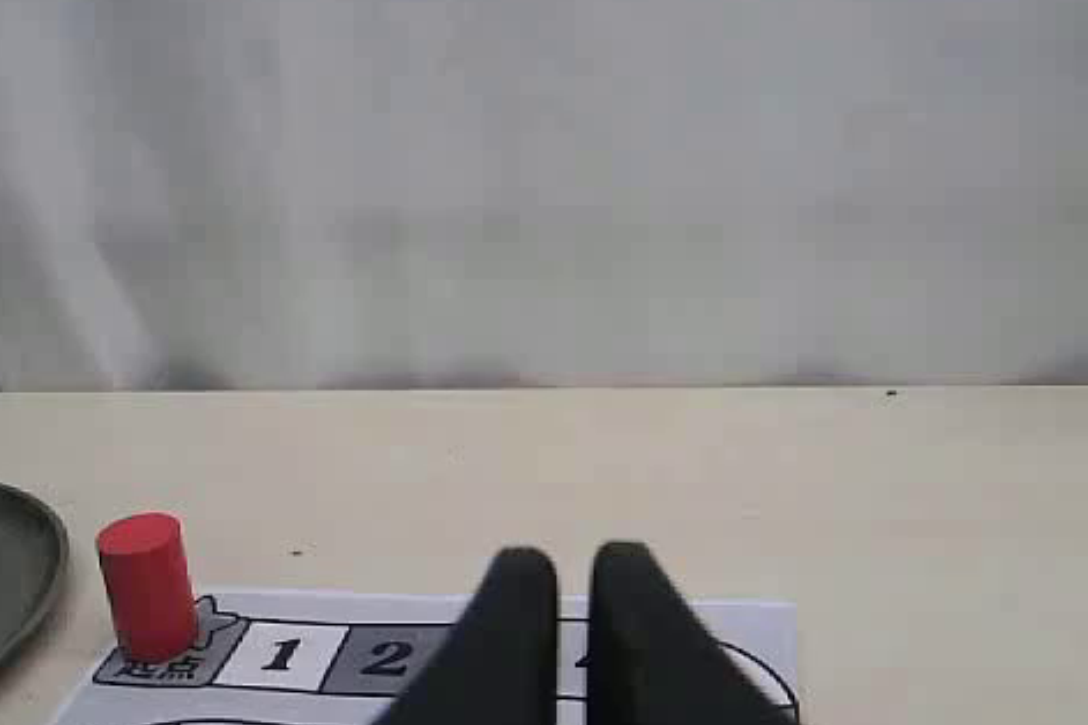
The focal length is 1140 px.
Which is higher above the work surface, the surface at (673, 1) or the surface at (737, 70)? The surface at (673, 1) is higher.
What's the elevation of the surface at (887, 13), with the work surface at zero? It's 0.226m up.
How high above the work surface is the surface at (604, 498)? It's 0.000m up.
